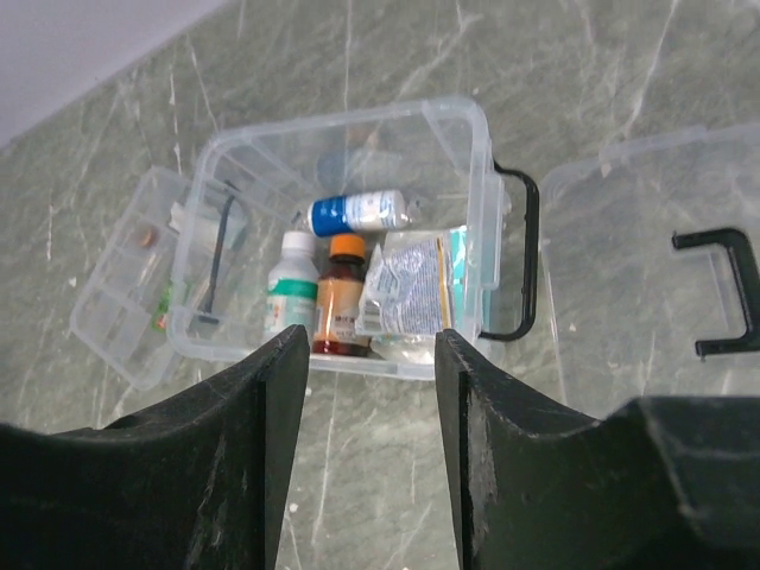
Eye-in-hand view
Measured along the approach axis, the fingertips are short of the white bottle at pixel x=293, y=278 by 16.4 cm.
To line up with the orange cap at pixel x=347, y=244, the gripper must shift left.
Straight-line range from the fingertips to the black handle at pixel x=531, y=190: 18.8 cm.
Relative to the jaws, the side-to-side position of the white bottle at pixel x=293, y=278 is 7.5 cm left.
